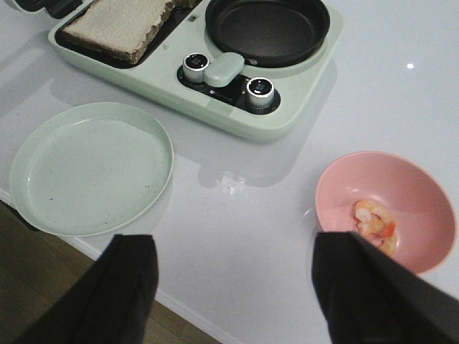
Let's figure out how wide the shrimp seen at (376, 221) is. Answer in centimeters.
About 4.0cm.
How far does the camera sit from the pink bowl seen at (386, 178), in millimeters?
It's about 389mm away.
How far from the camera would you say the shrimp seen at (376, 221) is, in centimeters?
It's about 38.1cm away.
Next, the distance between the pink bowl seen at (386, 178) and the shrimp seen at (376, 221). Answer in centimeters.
Looks like 4.8cm.
